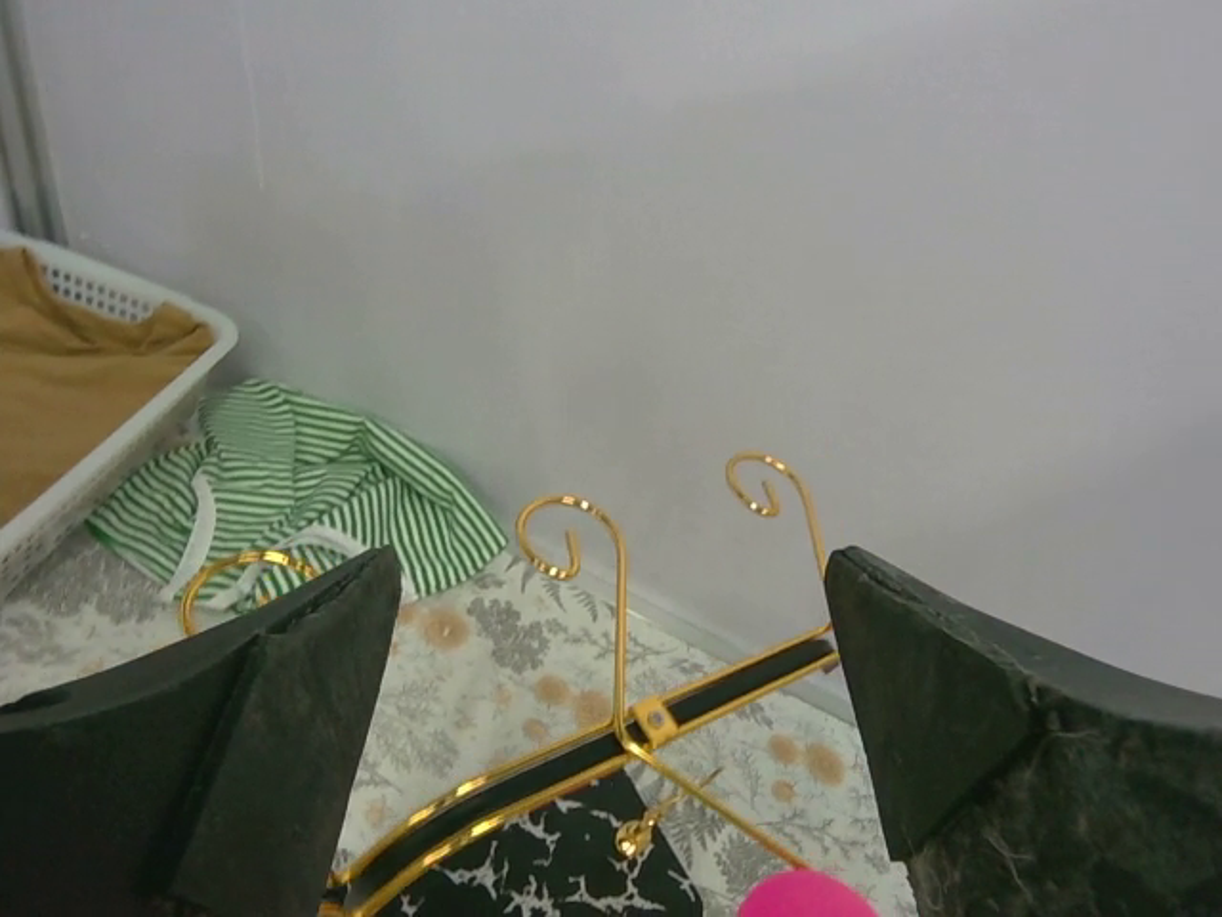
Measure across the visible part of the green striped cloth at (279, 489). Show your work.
Physical span ≈ 29.0 cm
Opposite edges: (119, 488), (468, 491)
Span in the image = √((468 − 119)² + (491 − 488)²) = 349 px
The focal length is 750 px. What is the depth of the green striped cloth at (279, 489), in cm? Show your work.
Depth = focal length × physical span / span in the image = 750 × 29.0 / 349 = 62.3 cm
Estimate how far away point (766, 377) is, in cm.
56.5
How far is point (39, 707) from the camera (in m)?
0.071
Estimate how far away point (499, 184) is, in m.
0.542
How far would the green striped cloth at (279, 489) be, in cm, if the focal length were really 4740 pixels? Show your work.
Depth = focal length × physical span / span in the image = 4740 × 29.0 / 349 = 393.9 cm
